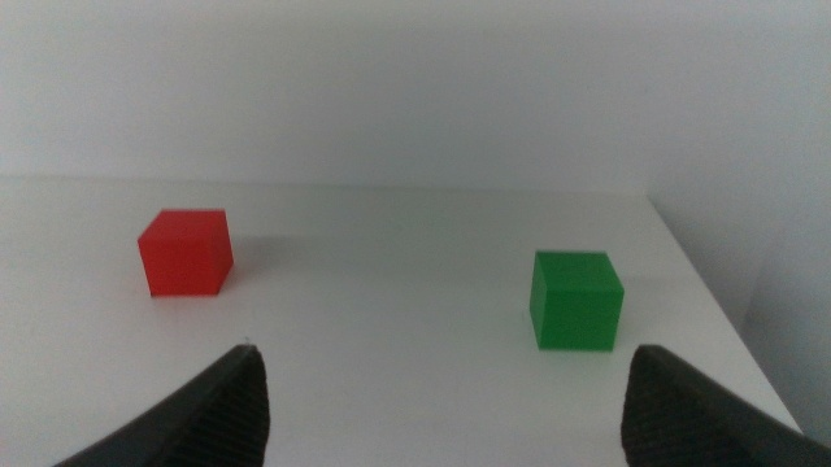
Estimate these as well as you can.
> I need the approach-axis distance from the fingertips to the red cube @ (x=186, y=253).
approx. 30 cm
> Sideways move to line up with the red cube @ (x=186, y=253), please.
left 18 cm
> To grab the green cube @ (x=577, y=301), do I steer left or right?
right
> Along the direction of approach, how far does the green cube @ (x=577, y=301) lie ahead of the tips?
approx. 24 cm
